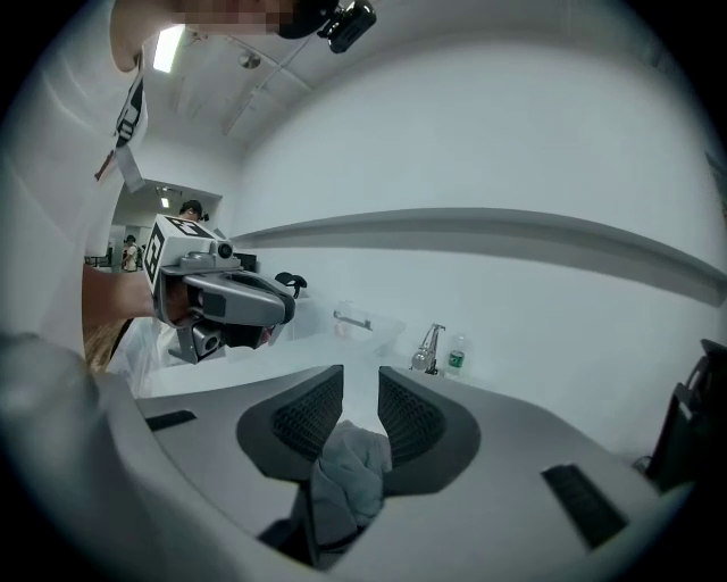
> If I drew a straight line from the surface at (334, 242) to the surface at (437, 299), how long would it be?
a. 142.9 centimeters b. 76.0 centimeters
b. 76.0 centimeters
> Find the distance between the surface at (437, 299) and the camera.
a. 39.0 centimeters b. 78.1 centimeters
b. 78.1 centimeters
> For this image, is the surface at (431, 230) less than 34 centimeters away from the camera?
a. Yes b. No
b. No
